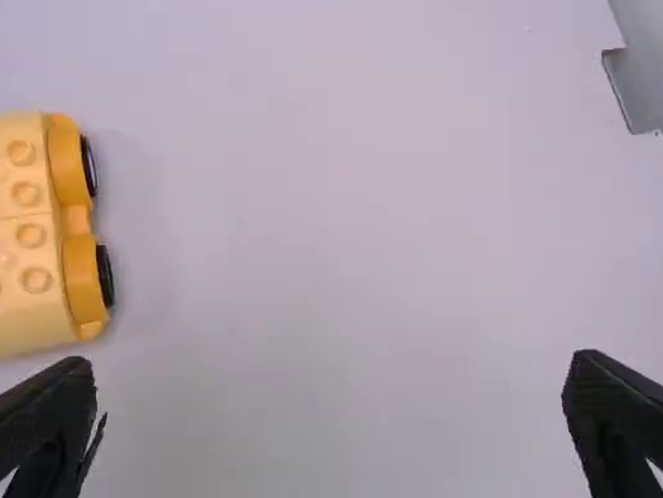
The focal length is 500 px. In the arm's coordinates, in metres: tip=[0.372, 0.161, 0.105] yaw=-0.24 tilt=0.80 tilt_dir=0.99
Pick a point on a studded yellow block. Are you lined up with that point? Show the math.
Studded yellow block: at (15, 288)
Where the gripper would land if it went straight down: (233, 365)
Offset right in the image ≈ -0.082 m
Offset up in the image ≈ 0.026 m
Image right, in the arm's axes = (cos(yaw), sin(yaw)) = (cos(-0.24), sin(-0.24)) = (0.971, -0.238)
Image up, in the arm's axes = (-sin(yaw), cos(yaw)) = (0.238, 0.971)
Move = offset right × image right + offset up × image up = -0.082 × (0.971, -0.238) + 0.026 × (0.238, 0.971) = (-0.073, 0.045) m
Goal = tip + move = (0.372, 0.161) + (-0.073, 0.045) = (0.299, 0.206) m
Distance to move = √((-0.073)² + 0.045²) = 0.086 m
Lined up (within 0.02 m)? 0.086 ≥ 0.02, so no
